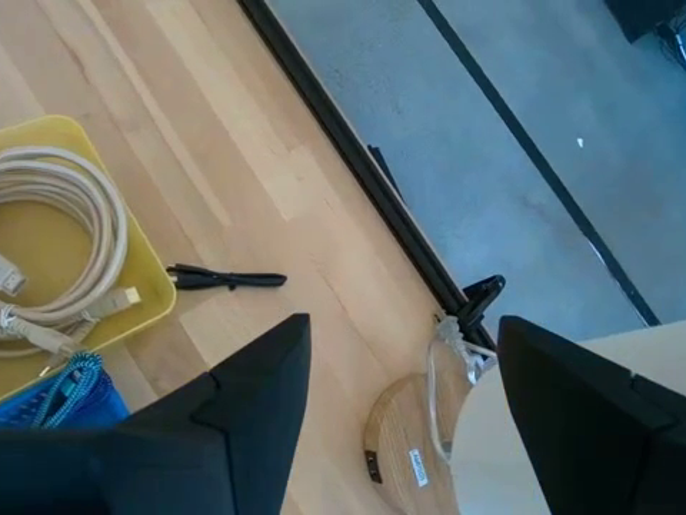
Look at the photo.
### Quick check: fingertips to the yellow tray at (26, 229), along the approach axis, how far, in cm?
Roughly 28.2 centimetres ahead of the tips.

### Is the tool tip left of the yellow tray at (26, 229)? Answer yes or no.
no

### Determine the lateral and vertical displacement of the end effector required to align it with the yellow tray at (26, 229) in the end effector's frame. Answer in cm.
Move the gripper 30.2 centimetres left and 6.3 centimetres down.

